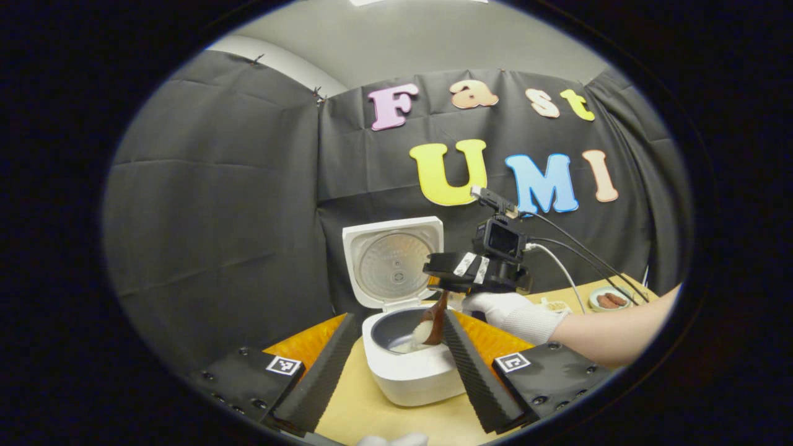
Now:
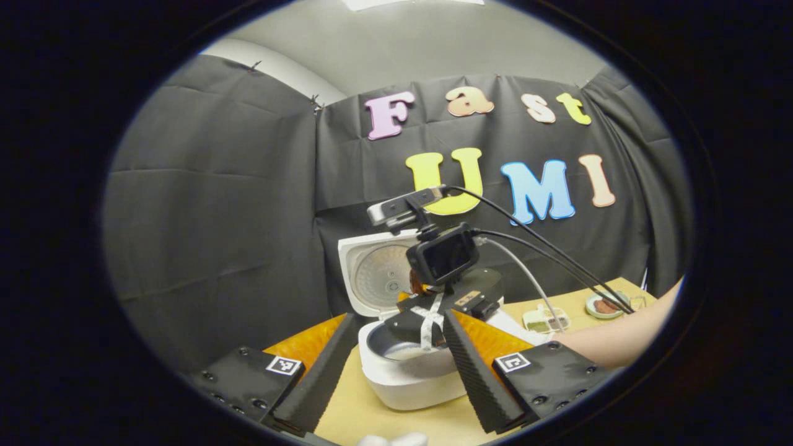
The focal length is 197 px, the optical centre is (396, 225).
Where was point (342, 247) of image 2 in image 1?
[346, 235]
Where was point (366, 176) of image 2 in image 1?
[369, 166]
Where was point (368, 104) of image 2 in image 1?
[371, 95]
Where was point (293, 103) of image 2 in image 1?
[296, 94]
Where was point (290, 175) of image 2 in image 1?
[293, 165]
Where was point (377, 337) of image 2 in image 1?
[382, 329]
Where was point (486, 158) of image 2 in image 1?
[490, 150]
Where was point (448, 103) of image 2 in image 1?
[453, 96]
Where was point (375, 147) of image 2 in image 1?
[379, 137]
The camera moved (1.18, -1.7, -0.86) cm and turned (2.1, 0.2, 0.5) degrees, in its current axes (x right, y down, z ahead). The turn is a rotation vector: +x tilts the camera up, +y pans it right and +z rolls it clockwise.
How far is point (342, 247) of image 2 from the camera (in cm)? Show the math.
In image 1: (346, 235)
Lens distortion: small
With the camera's turn undone = (346, 235) rotated by (-2.1, -0.2, -0.5) degrees = (345, 243)
Disparity in y = 243 − 247 = -4 px, too small to triangulate
Depth ≈ 45.6 cm
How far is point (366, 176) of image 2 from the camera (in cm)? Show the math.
In image 1: (369, 166)
Lens distortion: too large to triangulate
Depth ≈ 101.4 cm
